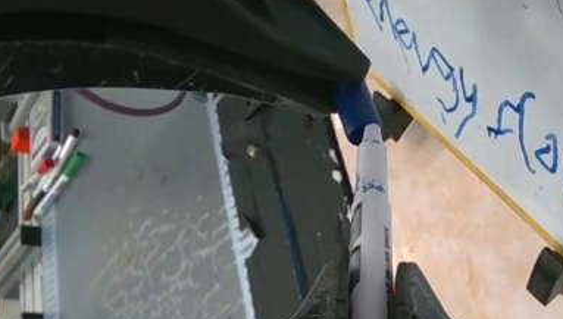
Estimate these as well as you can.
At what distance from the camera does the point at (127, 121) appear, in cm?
Looks like 73.6 centimeters.
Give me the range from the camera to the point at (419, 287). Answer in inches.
4.4 inches, roughly.
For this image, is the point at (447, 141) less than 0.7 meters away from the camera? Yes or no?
Yes.
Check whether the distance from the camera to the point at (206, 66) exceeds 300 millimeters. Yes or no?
No.
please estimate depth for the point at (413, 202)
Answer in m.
The camera is 0.386 meters from the point at (413, 202).
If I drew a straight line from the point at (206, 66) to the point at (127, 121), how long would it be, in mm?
Close to 594 millimeters.
